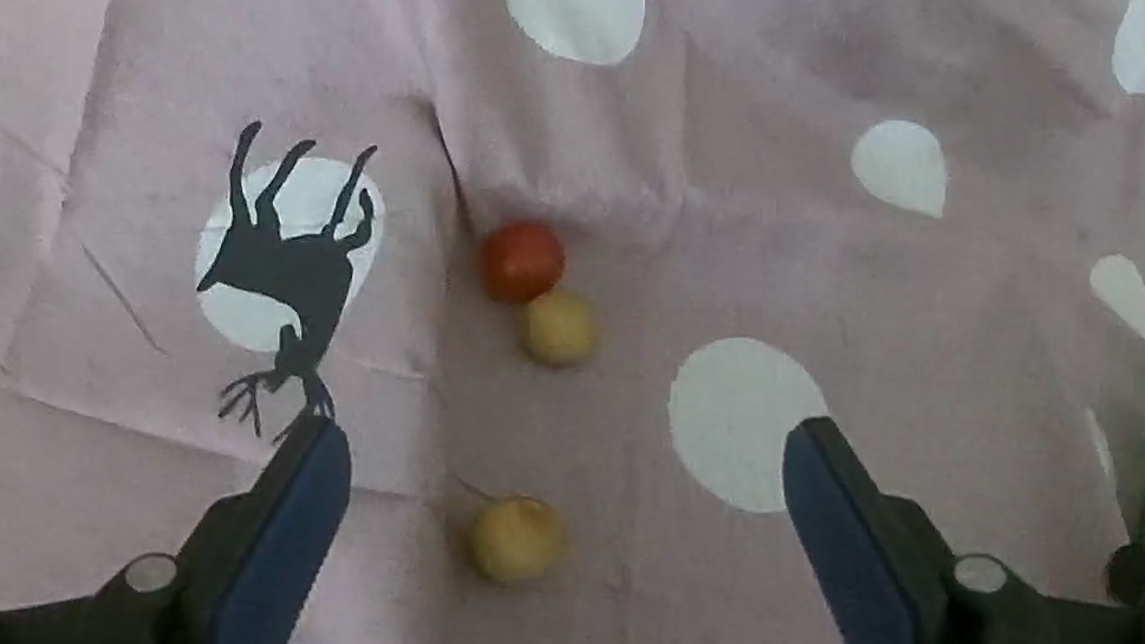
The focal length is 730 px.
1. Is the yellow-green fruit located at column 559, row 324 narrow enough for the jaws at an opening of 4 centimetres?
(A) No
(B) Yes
(B) Yes
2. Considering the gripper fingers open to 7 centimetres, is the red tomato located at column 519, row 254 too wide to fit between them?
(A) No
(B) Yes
(A) No
